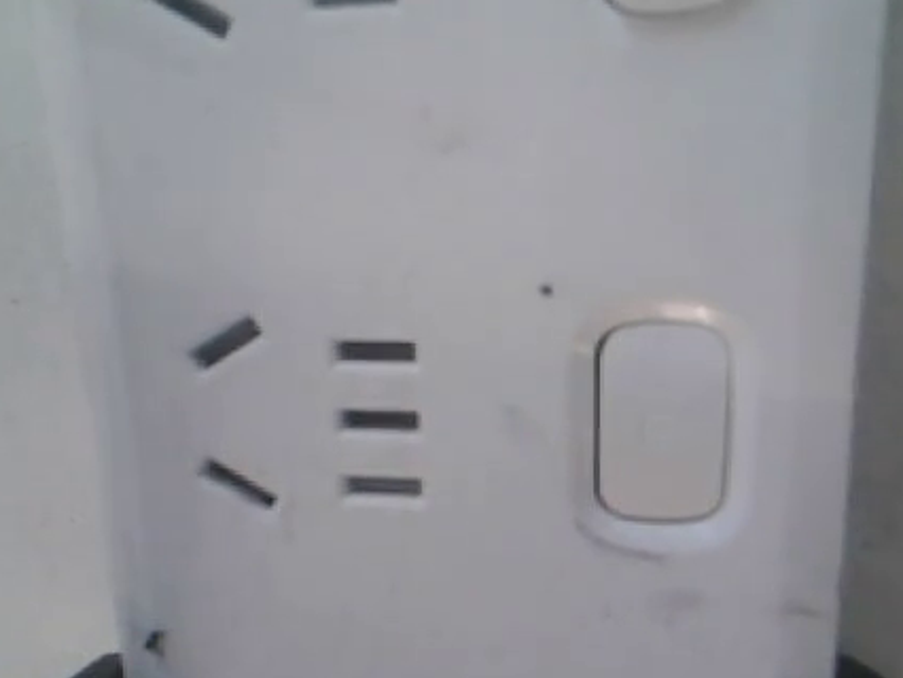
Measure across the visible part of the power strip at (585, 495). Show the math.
True span ≈ 6.0 cm
Edges: (111, 495), (844, 495)
Span in the image = 844 - 111 = 733 px
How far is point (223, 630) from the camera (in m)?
0.09
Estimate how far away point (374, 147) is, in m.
0.08
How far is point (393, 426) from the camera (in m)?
0.08
